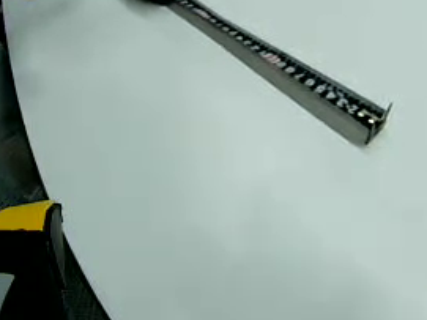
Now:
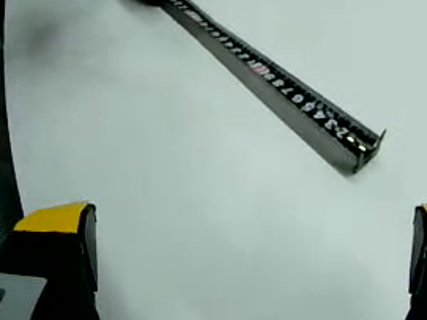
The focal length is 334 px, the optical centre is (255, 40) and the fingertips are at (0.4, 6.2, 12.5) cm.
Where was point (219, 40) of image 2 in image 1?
[229, 34]
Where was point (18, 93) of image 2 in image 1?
[30, 94]
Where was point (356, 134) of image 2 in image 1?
[365, 110]
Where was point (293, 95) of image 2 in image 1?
[305, 79]
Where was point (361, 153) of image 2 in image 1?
[371, 126]
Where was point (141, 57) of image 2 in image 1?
[150, 53]
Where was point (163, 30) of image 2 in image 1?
[171, 27]
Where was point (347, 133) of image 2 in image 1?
[357, 109]
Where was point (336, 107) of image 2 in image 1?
[345, 88]
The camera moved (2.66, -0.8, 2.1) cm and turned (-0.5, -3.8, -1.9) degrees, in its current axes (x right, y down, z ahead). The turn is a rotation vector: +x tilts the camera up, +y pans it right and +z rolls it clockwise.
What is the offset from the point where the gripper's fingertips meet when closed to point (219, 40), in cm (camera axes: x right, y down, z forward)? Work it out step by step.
In image 1: (229, 34)
Lens distortion: small
Without the rotation = (229, 34) rotated by (0.5, 3.8, 1.9) degrees = (251, 31)
Disparity in x = 251 − 219 = 32 px
Pixels from centre = 251 − 255 = -4 px
Depth = (focal length × move right − pixels from centre × move ahead) ÷ disparity = (334 × 2.66 − (-4) × 2.1) ÷ 32 = (888.44 − (-8.4)) ÷ 32 = 896.84 ÷ 32 = 28.0 cm
Right of the camera = (x − centre x) × depth ÷ focal length = (219 − 255) × 28.0 ÷ 334 = -3.0 cm
Down from the camera = (y − centre y) × depth ÷ focal length = (40 − 40) × 28.0 ÷ 334 = 0.0 cm
Offset = (right, down, depth) − fingertips = (-3.0, 0.0, 28.0) − (0.4, 6.2, 12.5) = (-3.4, -6.2, 15.5) cm
Is that point where the fingertips would close? no
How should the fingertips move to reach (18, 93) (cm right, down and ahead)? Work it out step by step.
In image 1: (30, 94)
Lens distortion: too large to triangulate
Depth by eye ≈ 24.9 cm
Right of the camera ≈ -21.9 cm
Down from the camera ≈ 4.9 cm
Offset = (right, down, depth) − fingertips = (-21.9, 4.9, 24.9) − (0.4, 6.2, 12.5) = (-22.3, -1.3, 12.4) cm
Is that point where the fingertips would close? no
